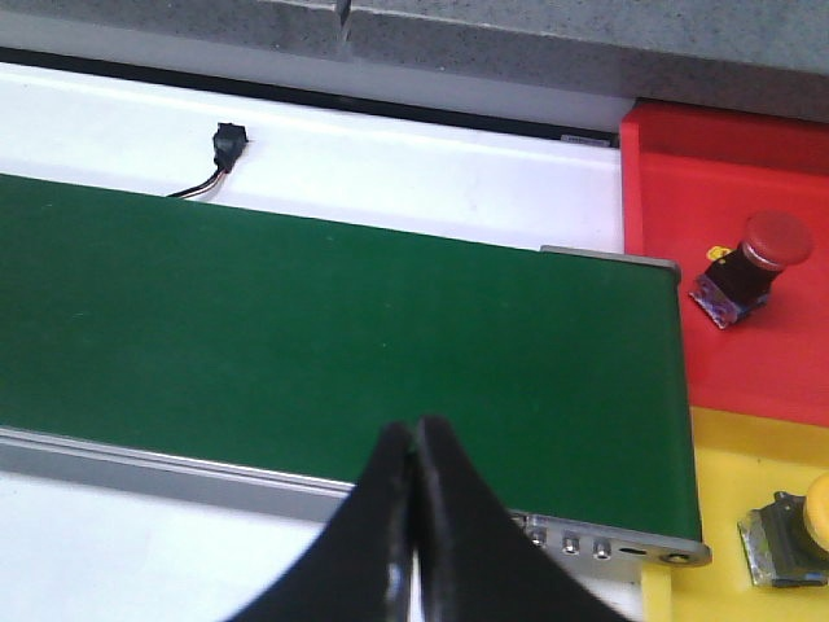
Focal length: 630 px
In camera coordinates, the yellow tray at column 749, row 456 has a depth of 0.37 metres.
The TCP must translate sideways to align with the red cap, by 0.21 metres right.
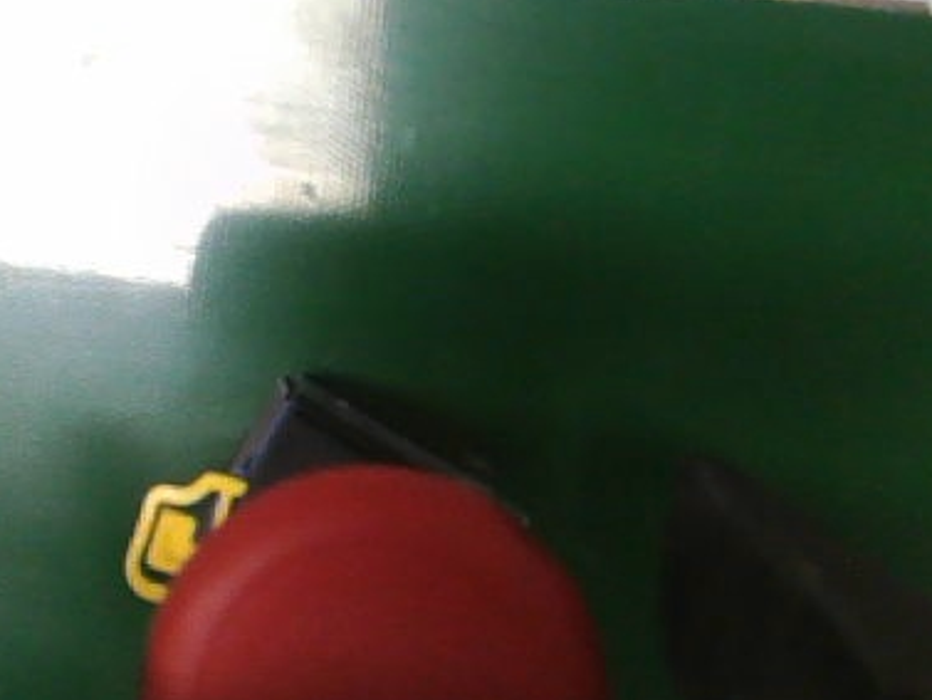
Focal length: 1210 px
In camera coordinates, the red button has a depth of 0.10 metres.
